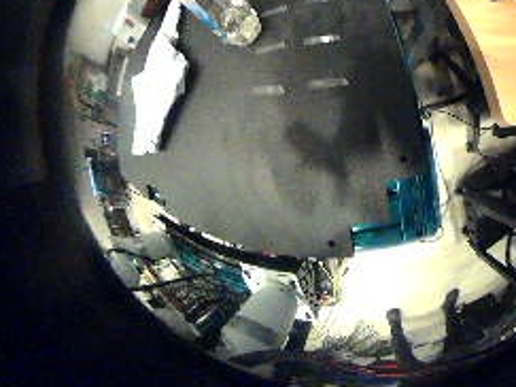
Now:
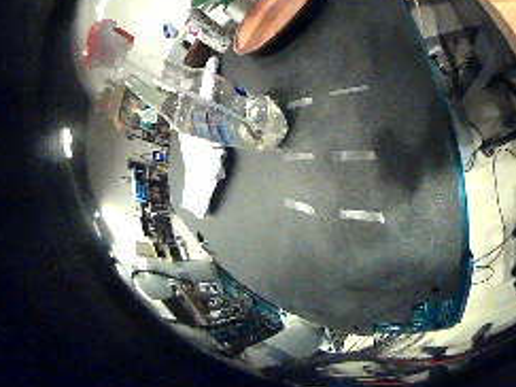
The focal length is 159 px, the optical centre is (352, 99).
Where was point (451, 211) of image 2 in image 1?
[398, 78]
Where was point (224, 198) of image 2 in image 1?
[178, 123]
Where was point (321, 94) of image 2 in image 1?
[294, 5]
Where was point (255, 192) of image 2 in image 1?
[218, 95]
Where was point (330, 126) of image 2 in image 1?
[300, 24]
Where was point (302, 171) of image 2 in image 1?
[272, 60]
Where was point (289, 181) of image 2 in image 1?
[257, 72]
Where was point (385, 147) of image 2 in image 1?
[345, 34]
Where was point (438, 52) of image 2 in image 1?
hidden
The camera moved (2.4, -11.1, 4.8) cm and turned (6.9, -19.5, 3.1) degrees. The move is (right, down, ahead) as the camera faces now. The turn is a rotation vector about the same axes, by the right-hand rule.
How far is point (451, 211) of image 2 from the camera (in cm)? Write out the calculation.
In image 1: (398, 78)
Lens distortion: too large to triangulate
Depth by eye: about 11.1 cm
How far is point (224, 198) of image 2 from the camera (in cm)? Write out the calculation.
In image 1: (178, 123)
Lens distortion: too large to triangulate
Depth by eye: about 22.0 cm
